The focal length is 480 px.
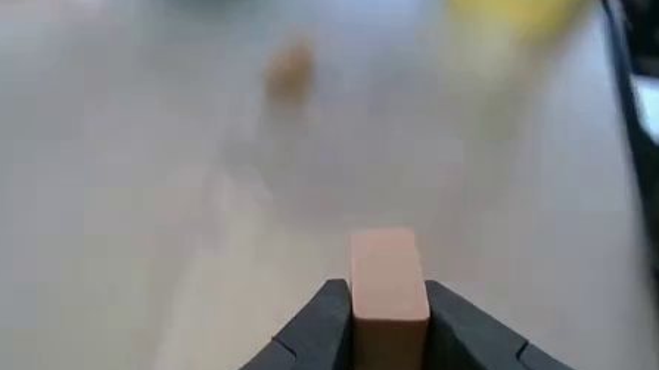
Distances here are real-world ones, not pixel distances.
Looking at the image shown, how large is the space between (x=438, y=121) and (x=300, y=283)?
182 millimetres

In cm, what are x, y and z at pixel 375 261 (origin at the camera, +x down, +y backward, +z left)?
(1.7, -10.6, -1.0)

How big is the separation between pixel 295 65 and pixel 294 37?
0.039 metres

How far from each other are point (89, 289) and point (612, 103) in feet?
1.440

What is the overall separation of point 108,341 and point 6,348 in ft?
0.195

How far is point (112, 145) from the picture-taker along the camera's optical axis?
14.39 inches

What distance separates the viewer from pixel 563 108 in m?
0.414

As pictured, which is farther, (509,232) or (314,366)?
(509,232)

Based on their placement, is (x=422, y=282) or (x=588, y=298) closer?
(x=422, y=282)

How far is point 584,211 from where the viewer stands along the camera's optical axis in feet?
1.152

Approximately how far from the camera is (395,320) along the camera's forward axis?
0.285ft

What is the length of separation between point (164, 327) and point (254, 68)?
236 mm

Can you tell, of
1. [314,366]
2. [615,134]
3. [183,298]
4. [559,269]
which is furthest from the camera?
[615,134]

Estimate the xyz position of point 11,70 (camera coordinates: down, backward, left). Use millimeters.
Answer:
(-97, -408, 271)

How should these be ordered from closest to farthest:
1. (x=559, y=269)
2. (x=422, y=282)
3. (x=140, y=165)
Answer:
(x=422, y=282), (x=559, y=269), (x=140, y=165)

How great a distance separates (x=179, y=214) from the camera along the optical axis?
1.092ft

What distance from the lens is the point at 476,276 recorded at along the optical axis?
1.035ft

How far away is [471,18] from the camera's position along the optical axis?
480mm

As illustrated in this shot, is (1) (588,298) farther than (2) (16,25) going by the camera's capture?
No

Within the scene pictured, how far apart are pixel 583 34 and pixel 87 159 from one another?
0.461 metres

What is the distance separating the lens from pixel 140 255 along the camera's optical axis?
312mm

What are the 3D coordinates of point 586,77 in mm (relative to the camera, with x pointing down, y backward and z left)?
(-96, -438, -231)

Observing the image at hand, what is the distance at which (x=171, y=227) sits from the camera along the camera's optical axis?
326 mm
